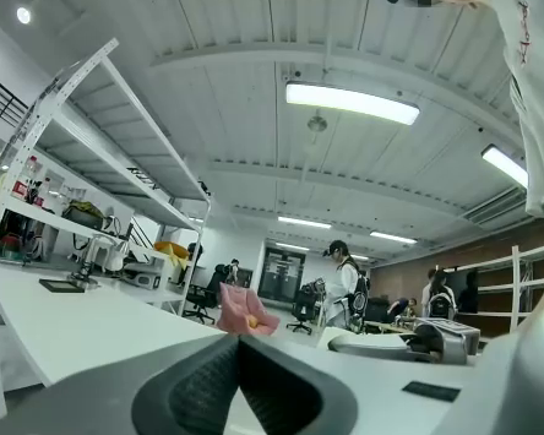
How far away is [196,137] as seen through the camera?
102.50 inches

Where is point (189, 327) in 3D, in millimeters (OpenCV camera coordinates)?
(-283, 390, 538)

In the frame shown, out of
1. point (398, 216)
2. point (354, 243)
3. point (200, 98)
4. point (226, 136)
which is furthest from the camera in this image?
point (354, 243)

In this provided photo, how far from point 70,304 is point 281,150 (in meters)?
2.794

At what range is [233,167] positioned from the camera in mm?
3080

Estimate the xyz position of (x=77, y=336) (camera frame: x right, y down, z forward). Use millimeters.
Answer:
(-402, 246, 209)

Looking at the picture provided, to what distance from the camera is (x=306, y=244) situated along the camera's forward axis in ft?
16.389

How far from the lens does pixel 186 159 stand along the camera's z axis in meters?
2.725

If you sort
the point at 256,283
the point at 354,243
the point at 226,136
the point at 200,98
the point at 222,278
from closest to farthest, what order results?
the point at 200,98, the point at 226,136, the point at 222,278, the point at 256,283, the point at 354,243

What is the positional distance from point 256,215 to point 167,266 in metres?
3.000

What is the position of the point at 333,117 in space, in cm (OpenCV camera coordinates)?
(72.5, -114.4, 202.6)

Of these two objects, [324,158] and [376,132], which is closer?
[376,132]

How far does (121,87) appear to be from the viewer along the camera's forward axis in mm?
719

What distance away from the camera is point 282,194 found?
3976 mm

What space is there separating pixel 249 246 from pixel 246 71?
4001 mm

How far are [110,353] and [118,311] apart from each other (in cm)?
29.1

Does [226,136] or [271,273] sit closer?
[226,136]

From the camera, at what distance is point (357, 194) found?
3.460 meters

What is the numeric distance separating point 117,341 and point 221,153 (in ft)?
9.933

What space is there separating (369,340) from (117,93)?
1460 mm

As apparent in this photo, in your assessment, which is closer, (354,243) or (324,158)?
(324,158)

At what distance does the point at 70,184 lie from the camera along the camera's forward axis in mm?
3193

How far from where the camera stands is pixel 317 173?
3043 mm
